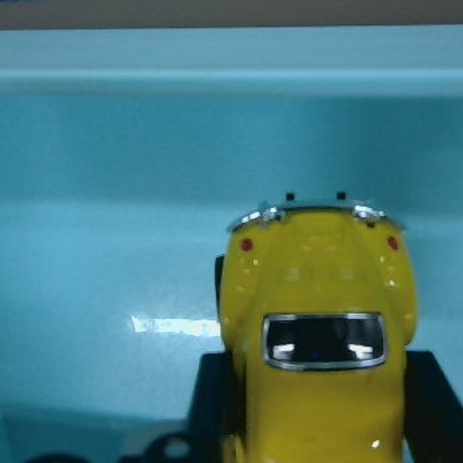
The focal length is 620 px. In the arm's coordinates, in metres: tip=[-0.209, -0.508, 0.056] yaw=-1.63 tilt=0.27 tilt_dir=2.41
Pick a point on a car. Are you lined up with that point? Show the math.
Car: at (314, 276)
Spot straight below the gripper: (316, 387)
Gap right in the image ≈ 0.000 m
Gap up in the image ≈ 0.034 m
Image right, in the arm's axes = (cos(yaw), sin(yaw)) = (cos(-1.63), sin(-1.63)) = (-0.059, -0.998)
Image up, in the arm's axes = (-sin(yaw), cos(yaw)) = (0.998, -0.059)
Move = gap right * image right + gap up * image up = 0.000 * (-0.059, -0.998) + 0.034 * (0.998, -0.059) = (0.034, -0.002) m
Target = tip + move = (-0.209, -0.508) + (0.034, -0.002) = (-0.175, -0.510) m
Length of the move = sqrt(0.034^2 + (-0.002)^2) = 0.034 m
Lined up (within 0.02 m)? 0.034 >= 0.02, so no
